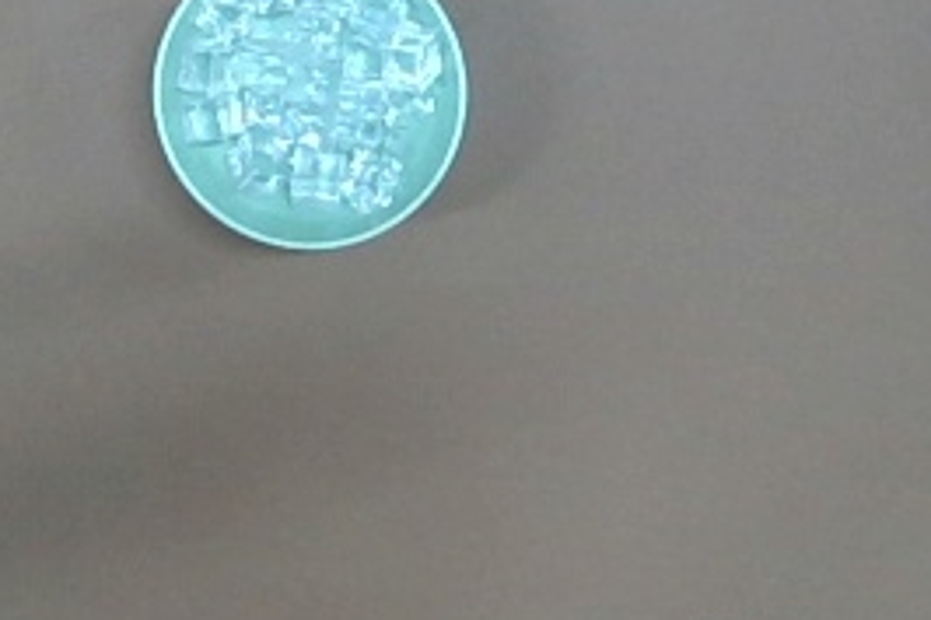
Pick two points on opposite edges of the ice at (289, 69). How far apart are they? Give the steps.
Physical span ≈ 10.8 cm
Opposite edges: (193, 26), (419, 128)
Span in the image = √((419 - 193)² + (128 - 26)²) = 248 px
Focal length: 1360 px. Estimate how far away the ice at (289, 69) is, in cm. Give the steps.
Depth = focal length × physical span / span in the image = 1360 × 10.8 / 248 = 59.2 cm
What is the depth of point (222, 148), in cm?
60.0
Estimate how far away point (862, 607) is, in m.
0.665
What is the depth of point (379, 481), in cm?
65.7
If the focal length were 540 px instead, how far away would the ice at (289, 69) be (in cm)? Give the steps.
Depth = focal length × physical span / span in the image = 540 × 10.8 / 248 = 23.5 cm
